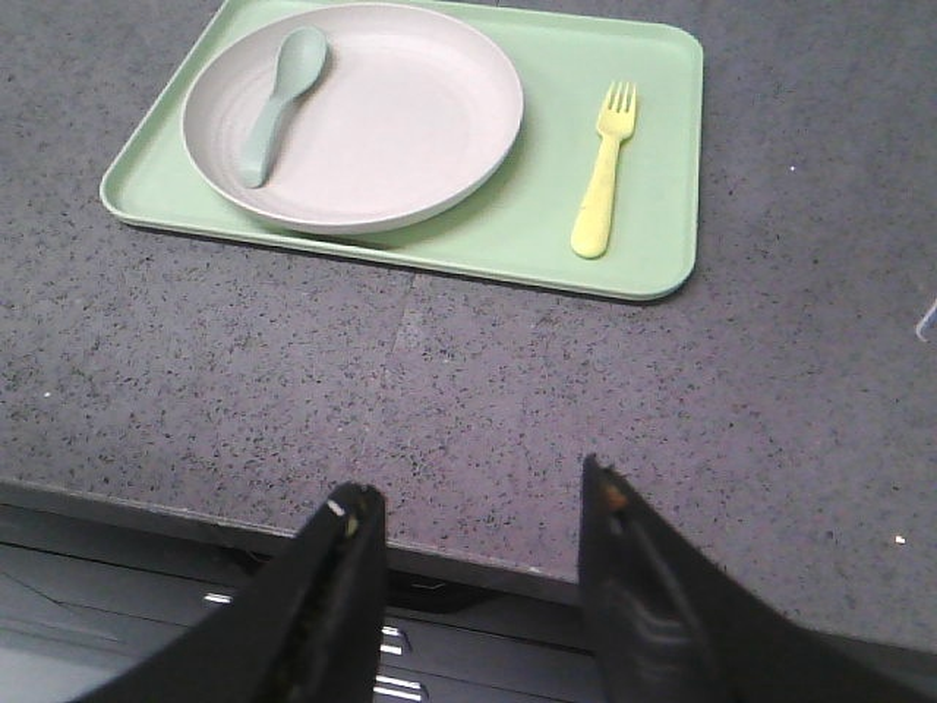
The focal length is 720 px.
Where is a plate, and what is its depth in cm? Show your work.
Position in the image: (407, 120)
Opposite edges: (183, 140), (522, 97)
Span in pixels = √((522 - 183)² + (140 - 97)²) = 342 px
Actual span ≈ 22.3 cm
Depth = focal length × actual span / span in pixels = 720 × 22.3 / 342 = 46.9 cm
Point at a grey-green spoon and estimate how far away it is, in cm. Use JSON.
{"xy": [303, 50], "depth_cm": 53.3}
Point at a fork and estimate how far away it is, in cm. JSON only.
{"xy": [620, 106], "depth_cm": 51.7}
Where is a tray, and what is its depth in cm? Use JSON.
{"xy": [508, 233], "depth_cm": 45.2}
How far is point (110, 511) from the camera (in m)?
0.370
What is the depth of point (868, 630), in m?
0.318
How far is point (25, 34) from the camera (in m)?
0.589
